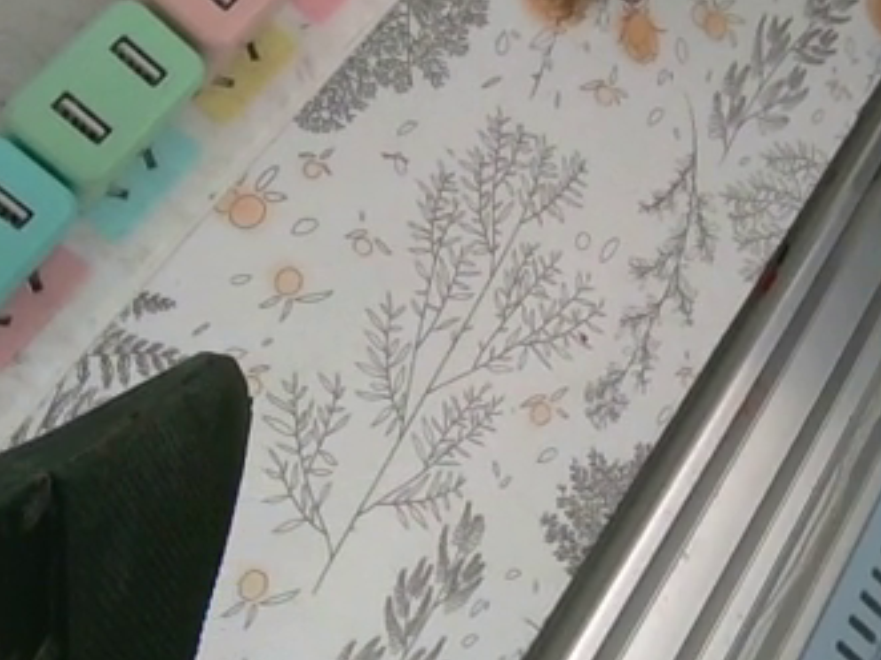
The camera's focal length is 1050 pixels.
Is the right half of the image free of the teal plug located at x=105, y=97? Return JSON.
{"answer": "yes"}

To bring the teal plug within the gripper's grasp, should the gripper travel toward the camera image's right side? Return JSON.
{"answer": "no"}

